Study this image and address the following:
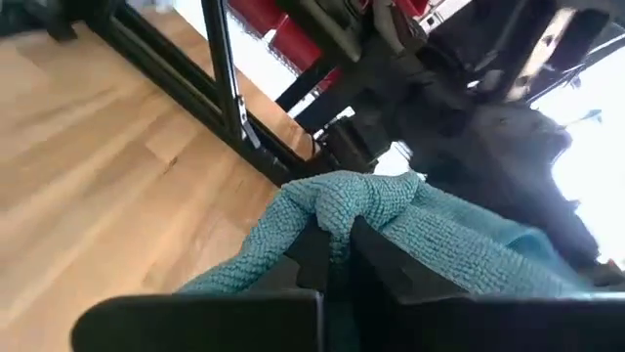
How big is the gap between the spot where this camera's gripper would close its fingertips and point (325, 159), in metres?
0.349

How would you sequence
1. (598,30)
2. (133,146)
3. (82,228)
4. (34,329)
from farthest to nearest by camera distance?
1. (133,146)
2. (82,228)
3. (34,329)
4. (598,30)

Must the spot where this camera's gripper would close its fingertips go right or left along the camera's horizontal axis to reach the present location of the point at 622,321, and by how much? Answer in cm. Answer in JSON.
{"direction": "right", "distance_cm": 2.4}

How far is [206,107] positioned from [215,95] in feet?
0.080

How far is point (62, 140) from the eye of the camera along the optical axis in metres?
0.287

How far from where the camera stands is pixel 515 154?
6.62 inches

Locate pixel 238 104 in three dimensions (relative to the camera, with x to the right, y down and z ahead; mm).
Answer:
(-98, -94, 413)

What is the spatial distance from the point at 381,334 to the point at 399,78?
21.6cm

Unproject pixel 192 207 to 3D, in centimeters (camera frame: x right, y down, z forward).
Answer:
(-13.4, 3.5, 34.9)

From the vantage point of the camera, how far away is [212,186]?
384 mm

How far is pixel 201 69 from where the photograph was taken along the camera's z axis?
44.6 centimetres

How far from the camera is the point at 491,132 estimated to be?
17.5 cm

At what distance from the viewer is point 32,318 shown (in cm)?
21.3

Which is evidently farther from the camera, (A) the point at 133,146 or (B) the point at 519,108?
(A) the point at 133,146

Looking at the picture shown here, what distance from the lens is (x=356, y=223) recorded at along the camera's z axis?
95 mm

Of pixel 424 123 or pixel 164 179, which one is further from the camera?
pixel 164 179

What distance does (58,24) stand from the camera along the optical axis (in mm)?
340

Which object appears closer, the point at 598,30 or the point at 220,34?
the point at 598,30

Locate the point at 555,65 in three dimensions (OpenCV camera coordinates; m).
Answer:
(0.138, -0.063, 0.177)

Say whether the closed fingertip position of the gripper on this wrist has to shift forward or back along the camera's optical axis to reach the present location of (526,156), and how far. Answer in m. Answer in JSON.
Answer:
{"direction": "forward", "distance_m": 0.058}

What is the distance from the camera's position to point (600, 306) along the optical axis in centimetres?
3.5

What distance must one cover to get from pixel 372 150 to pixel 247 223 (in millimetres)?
187

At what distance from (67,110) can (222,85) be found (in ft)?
0.535

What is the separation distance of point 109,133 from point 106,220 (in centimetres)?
9.9

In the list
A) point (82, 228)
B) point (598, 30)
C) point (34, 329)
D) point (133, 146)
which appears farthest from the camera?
point (133, 146)

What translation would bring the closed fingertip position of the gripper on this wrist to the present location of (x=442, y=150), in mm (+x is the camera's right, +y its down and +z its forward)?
(70, -35, 87)

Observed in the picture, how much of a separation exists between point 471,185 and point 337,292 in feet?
0.419
